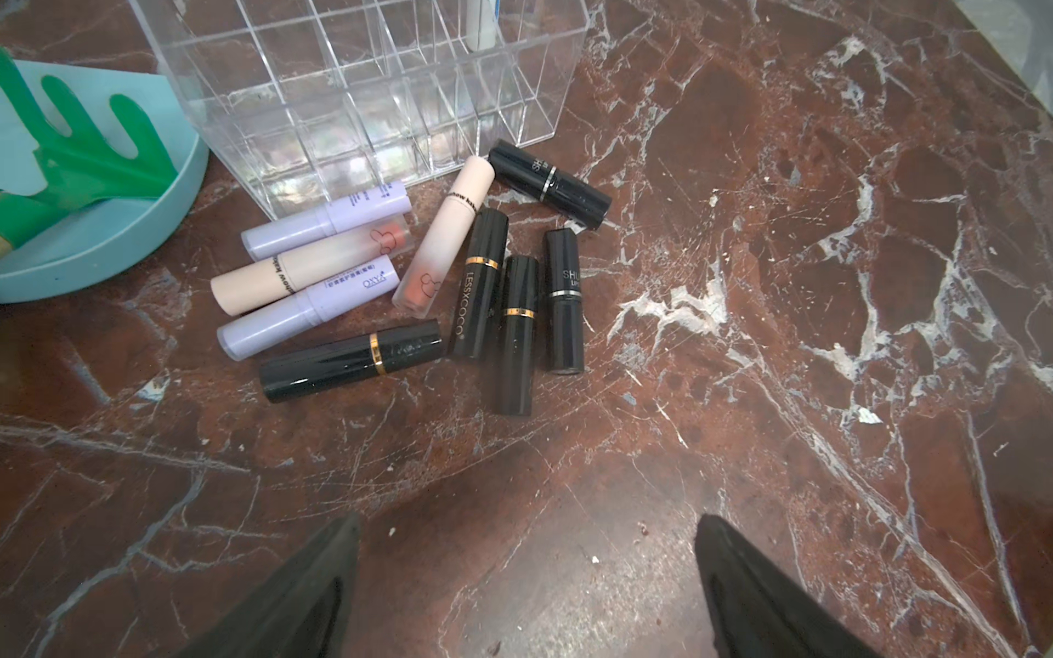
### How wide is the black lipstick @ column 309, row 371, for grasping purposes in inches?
0.7 inches

